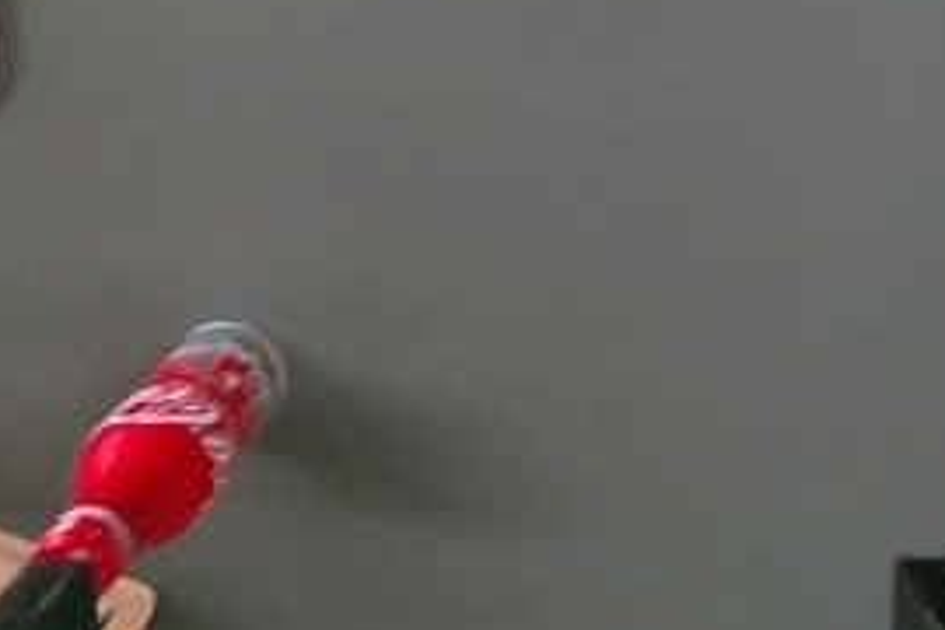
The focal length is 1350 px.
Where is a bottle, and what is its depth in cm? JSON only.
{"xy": [155, 460], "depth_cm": 49.9}
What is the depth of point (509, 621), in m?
0.643
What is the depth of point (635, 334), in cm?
61.8
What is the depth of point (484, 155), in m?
0.605
